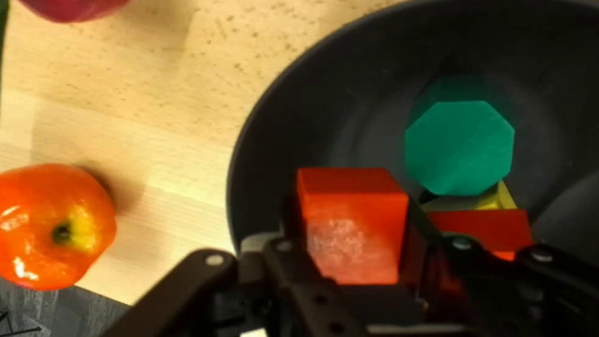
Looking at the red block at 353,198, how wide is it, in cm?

3.4cm

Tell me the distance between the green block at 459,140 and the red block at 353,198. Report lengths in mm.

48mm

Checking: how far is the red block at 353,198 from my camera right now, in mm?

147mm

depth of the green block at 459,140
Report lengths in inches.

6.4in

